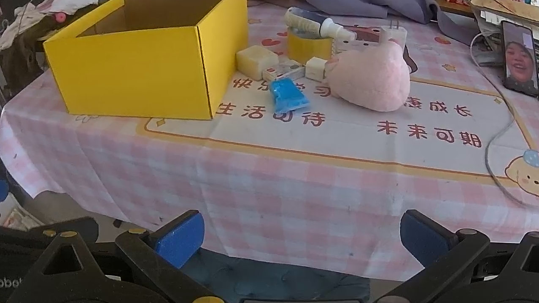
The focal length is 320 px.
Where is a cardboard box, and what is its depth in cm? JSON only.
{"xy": [147, 54], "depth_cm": 30.8}
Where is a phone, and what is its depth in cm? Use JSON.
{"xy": [520, 67], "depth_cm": 45.8}
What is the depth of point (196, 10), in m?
0.476
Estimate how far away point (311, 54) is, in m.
0.468
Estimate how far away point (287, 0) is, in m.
0.701
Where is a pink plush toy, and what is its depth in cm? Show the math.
Pixel: (373, 77)
Endpoints: (361, 51), (377, 111)
Span in the image = sqrt((377 - 361)^2 + (111 - 51)^2) = 62 px
Actual span: about 7.4 cm
Distance from the camera = focal length * actual span / span in the image = 320 * 7.4 / 62 = 38.2 cm
